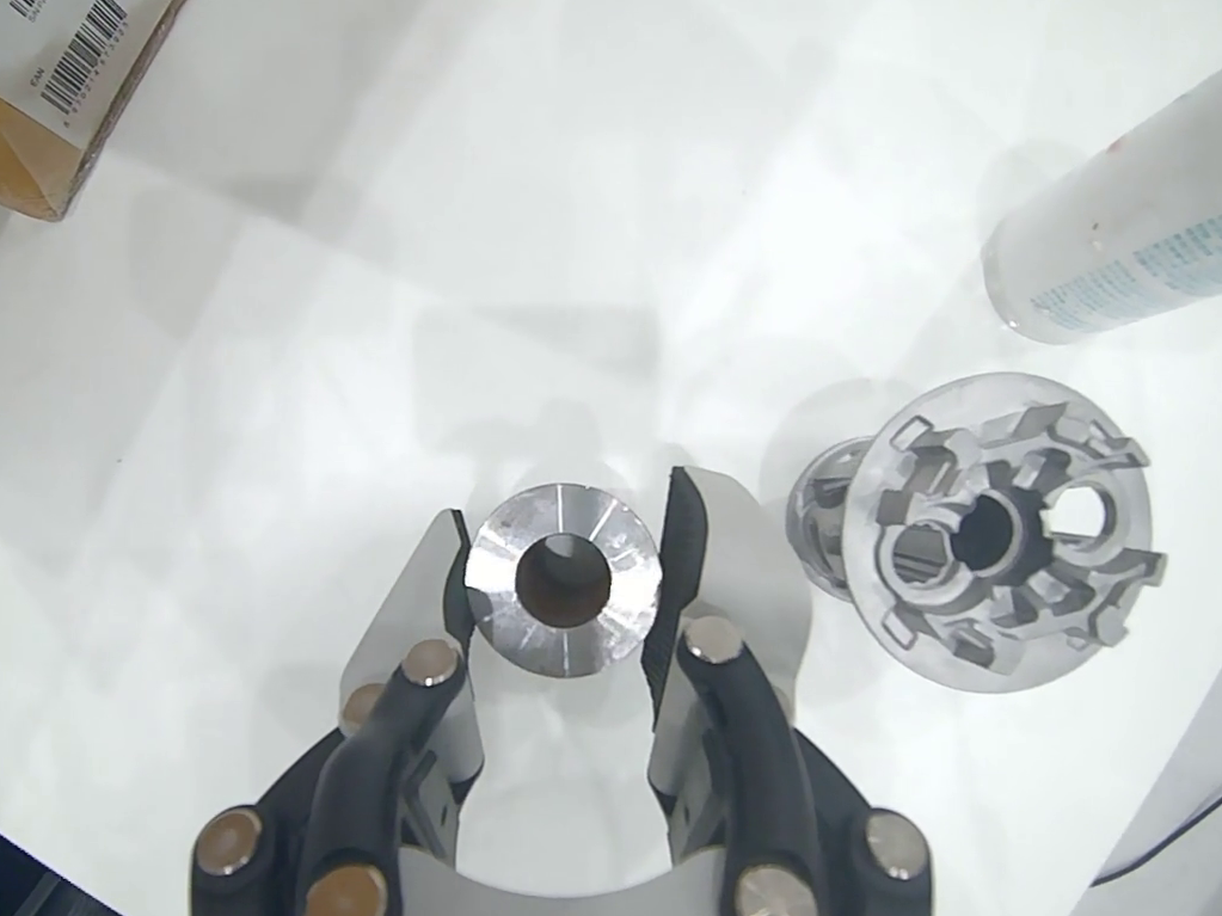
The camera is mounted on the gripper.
From this photo, how wide is the grey toothed metal hub @ (926, 522) (centimeters)? Return JSON.
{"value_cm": 5.4}
Distance between the white bottle @ (1186, 198) and the grey toothed metal hub @ (926, 522) please
(in centimeters) Return JSON.
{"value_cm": 7.4}
